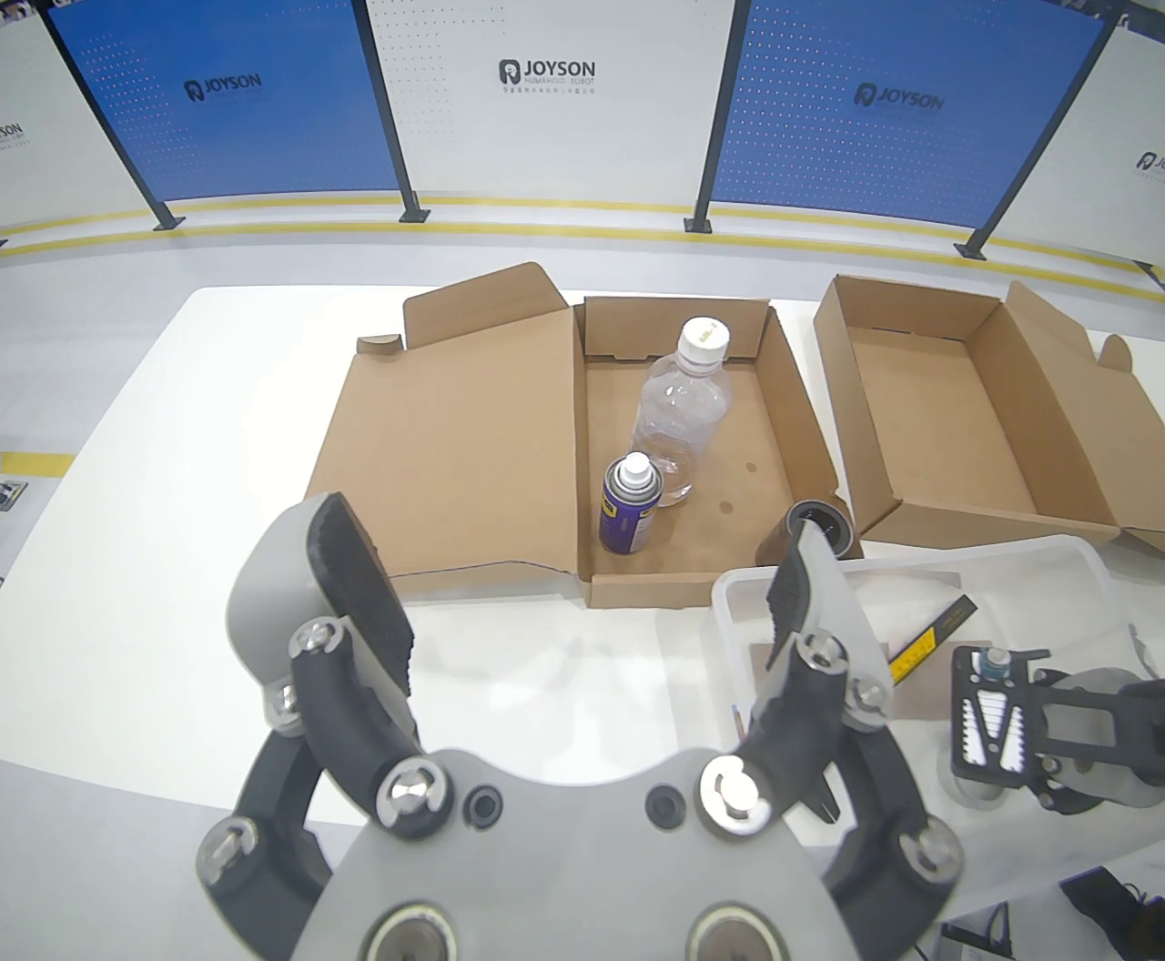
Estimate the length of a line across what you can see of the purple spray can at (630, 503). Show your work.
True span: about 4.1 cm
Edges: (602, 500), (656, 506)
Span in pixels = sqrt((656 - 602)^2 + (506 - 500)^2) = 54 px
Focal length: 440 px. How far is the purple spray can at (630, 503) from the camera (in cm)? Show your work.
Depth = focal length * true span / span in pixels = 440 * 4.1 / 54 = 33.4 cm
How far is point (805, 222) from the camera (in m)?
2.186
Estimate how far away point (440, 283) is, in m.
1.966
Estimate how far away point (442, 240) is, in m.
2.148
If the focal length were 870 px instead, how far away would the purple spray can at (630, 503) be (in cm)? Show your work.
Depth = focal length * true span / span in pixels = 870 * 4.1 / 54 = 66.1 cm
